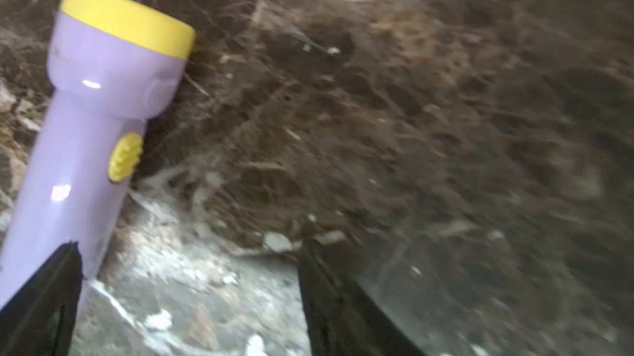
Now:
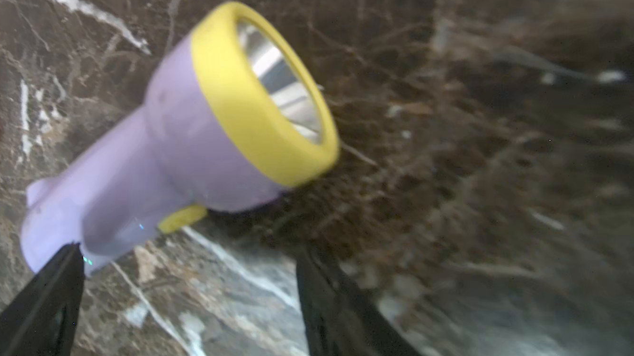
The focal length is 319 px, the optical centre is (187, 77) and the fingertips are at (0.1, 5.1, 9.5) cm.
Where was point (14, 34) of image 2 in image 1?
out of view
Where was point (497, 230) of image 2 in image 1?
[268, 140]
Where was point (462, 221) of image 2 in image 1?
[250, 134]
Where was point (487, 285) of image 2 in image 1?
[257, 176]
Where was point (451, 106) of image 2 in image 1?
[256, 59]
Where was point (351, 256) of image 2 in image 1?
[182, 160]
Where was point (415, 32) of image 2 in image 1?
[245, 7]
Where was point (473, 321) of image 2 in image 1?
[246, 199]
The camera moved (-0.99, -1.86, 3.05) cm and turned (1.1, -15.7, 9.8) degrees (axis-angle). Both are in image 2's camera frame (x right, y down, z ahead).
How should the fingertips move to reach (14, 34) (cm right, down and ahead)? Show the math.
In image 1: out of view, so can't triangulate
Depth by eye: about 18.3 cm
Right of the camera: about -9.9 cm
Down from the camera: about -2.3 cm
Offset = (right, down, depth) - fingertips = (-9.9, -2.3, 18.3) - (0.1, 5.1, 9.5) = (-10.0, -7.4, 8.8) cm
Between the fingers? no
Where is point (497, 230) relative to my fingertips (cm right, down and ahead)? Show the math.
In image 1: (268, 140)
Lens distortion: small
Corrected for the turn = (268, 140) rotated by (-1.1, 15.7, -9.8) degrees = (383, 130)
Parallax in x = 383 - 497 = -114 px
Pixels from centre = 383 - 187 = 196 px
Depth = (focal length * move right - pixels from centre * move ahead) / parallax = (319 * (-0.99) - 196 * 3.05) / (-114) = (-315.81 - 597.8) / (-114) = -913.61 / (-114) = 8.0 cm
Right of the camera: about 7.8 cm
Down from the camera: about 3.6 cm
Offset = (right, down, depth) - fingertips = (7.8, 3.6, 8.0) - (0.1, 5.1, 9.5) = (7.7, -1.5, -1.5) cm
Between the fingers? no
